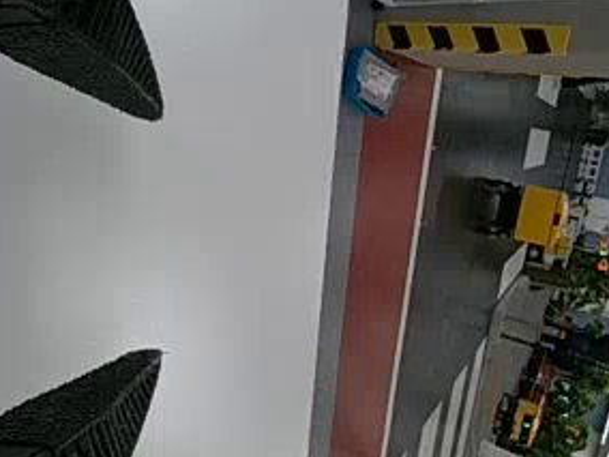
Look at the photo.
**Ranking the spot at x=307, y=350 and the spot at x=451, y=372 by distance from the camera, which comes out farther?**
the spot at x=451, y=372

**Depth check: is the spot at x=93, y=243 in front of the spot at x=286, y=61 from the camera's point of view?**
yes

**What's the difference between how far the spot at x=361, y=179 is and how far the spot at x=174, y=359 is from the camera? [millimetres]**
1905 millimetres

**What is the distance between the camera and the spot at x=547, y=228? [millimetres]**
4252 millimetres

